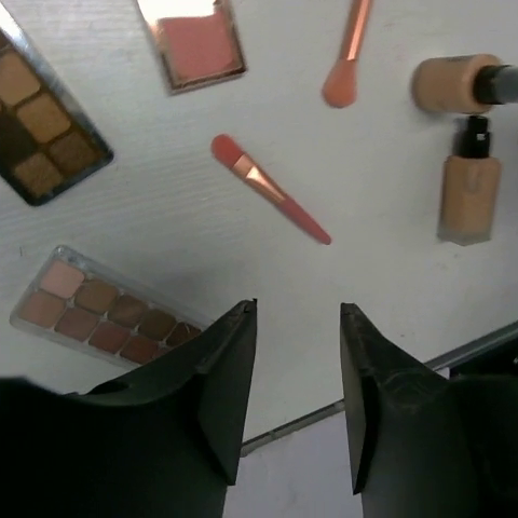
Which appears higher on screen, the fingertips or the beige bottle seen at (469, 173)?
The beige bottle seen at (469, 173)

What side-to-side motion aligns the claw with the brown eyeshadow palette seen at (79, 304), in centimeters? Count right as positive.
-13.6

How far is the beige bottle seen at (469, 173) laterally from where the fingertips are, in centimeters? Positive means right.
12.5

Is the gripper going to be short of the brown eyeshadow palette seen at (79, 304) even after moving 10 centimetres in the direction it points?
No

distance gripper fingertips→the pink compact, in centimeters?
17.6

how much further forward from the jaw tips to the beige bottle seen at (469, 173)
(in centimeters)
17.9

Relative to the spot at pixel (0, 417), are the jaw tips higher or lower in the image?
Higher

